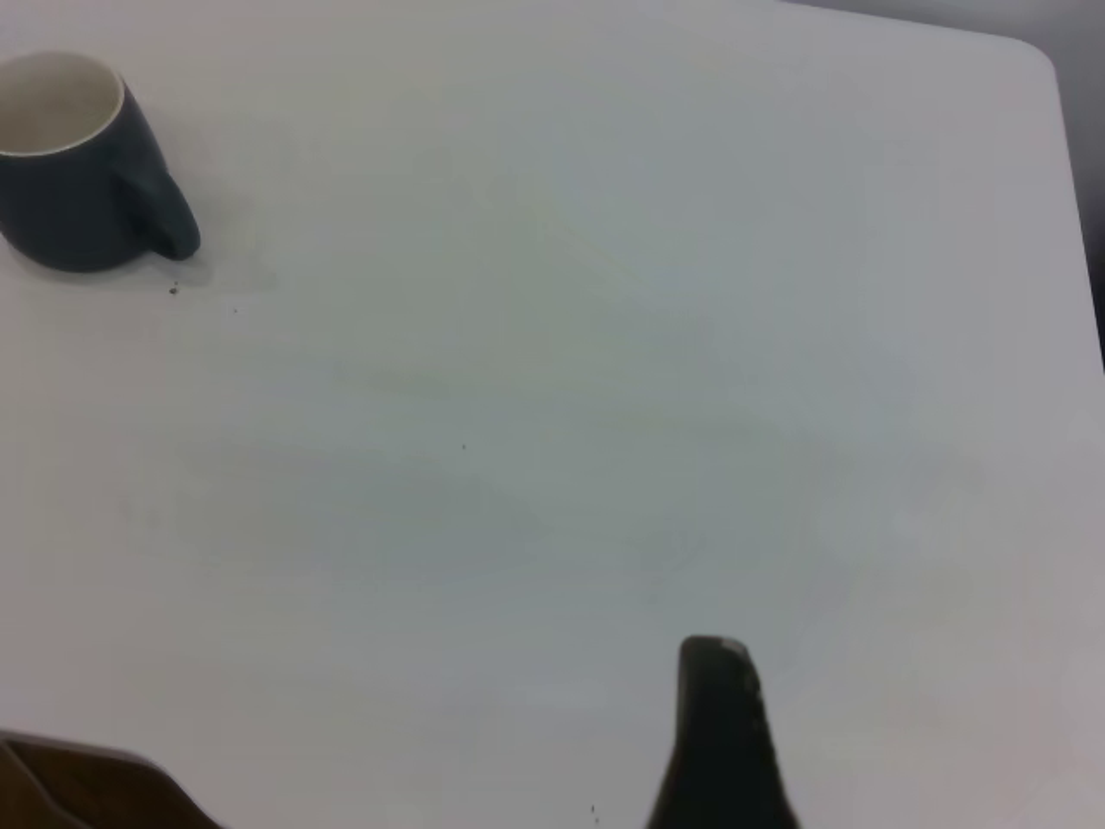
Query: Would the handle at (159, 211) turn out too wide for fingers spreading to 2.6 in?
A. No
B. Yes
Result: A
Query: Tell me the move, in the camera's own directions (left/right, up/down, forward/back), that brings the handle at (159, 211) to where the mug at (90, 194) is.
A. right by 1 in, then up by 0 in, then back by 1 in
B. left by 1 in, then up by 0 in, then back by 1 in
Result: B
